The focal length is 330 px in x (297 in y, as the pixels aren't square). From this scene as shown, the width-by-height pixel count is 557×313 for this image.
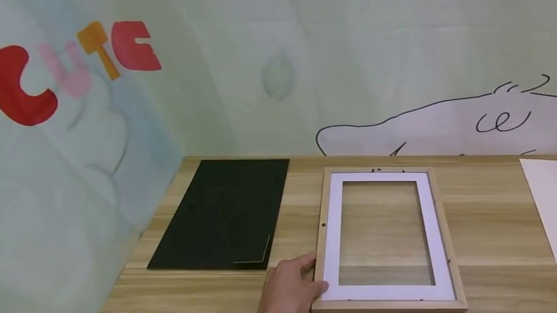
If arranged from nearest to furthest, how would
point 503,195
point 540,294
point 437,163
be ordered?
point 540,294
point 503,195
point 437,163

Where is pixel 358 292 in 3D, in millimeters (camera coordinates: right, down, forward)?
(124, 237, 508)

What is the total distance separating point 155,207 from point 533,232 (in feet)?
2.419

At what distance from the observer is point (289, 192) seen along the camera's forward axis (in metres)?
0.716

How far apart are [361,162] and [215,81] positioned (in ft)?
1.148

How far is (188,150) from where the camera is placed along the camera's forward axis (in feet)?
2.686

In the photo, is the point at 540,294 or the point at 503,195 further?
the point at 503,195

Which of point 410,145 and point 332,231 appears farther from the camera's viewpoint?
point 410,145

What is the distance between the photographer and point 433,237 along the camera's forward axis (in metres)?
0.556

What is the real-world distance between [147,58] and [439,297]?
0.666 metres

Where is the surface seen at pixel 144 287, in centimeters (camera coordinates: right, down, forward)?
(-21.3, 23.8, 60.7)

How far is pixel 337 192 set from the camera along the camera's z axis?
26.38 inches

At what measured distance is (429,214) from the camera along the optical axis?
592 millimetres

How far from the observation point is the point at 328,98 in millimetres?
667

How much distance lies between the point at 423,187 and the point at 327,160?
22.4 centimetres

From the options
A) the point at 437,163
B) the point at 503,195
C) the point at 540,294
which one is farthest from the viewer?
the point at 437,163

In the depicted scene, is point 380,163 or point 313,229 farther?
point 380,163

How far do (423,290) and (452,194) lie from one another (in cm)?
22.9

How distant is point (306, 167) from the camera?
755 millimetres

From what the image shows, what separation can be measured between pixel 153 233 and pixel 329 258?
1.098 feet

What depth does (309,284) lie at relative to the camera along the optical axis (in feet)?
1.591

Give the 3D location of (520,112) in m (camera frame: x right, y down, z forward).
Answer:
(0.507, -0.105, 0.614)

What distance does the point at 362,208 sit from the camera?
636mm
